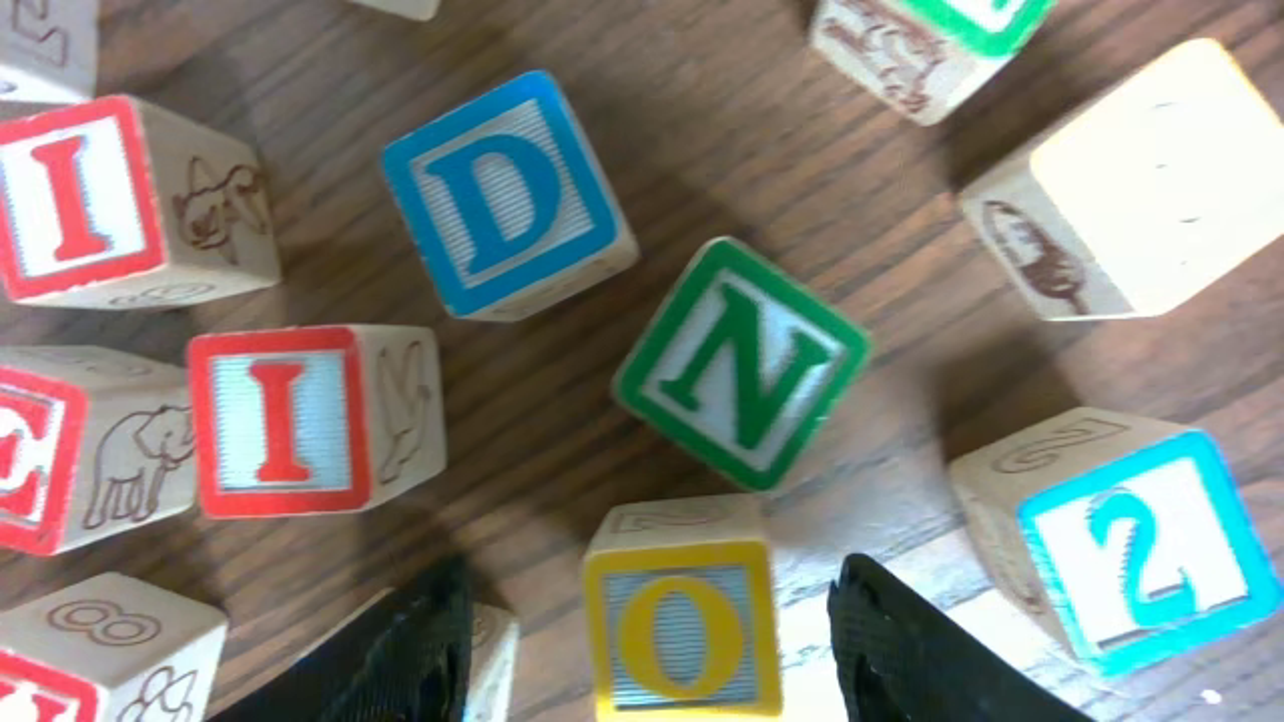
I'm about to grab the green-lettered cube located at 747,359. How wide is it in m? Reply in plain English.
The green-lettered cube located at 747,359: about 0.029 m.

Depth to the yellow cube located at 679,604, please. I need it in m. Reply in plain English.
Somewhere near 0.099 m.

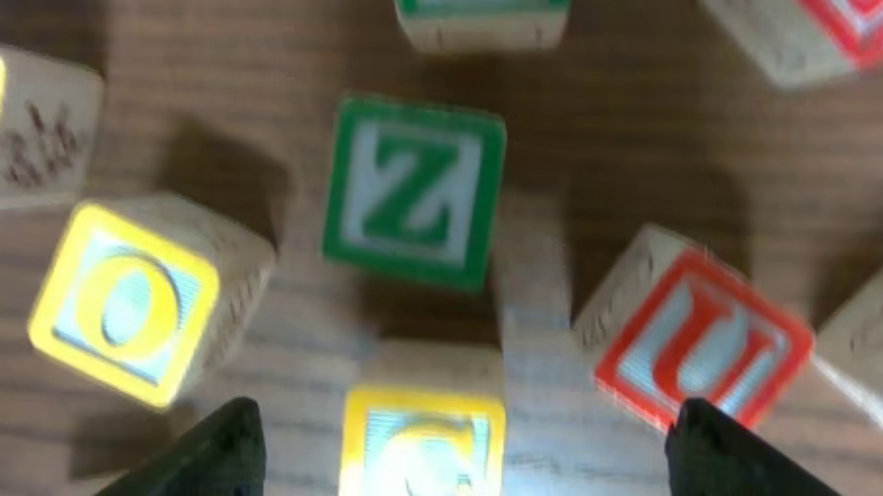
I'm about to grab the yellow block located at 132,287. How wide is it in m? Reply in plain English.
The yellow block located at 132,287: about 0.030 m.

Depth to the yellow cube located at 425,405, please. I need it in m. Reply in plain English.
Somewhere near 0.113 m.

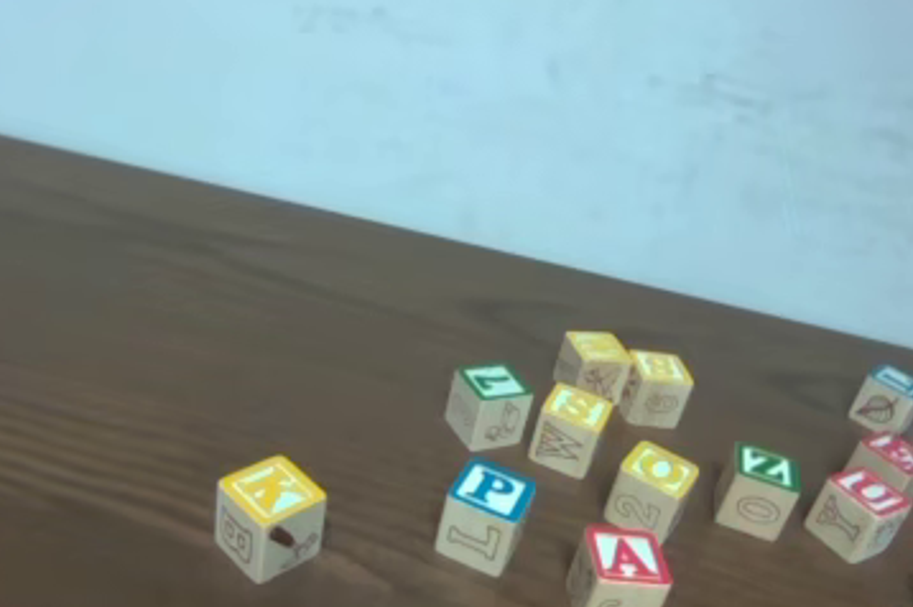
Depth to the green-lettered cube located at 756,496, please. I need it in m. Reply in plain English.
Somewhere near 0.378 m.

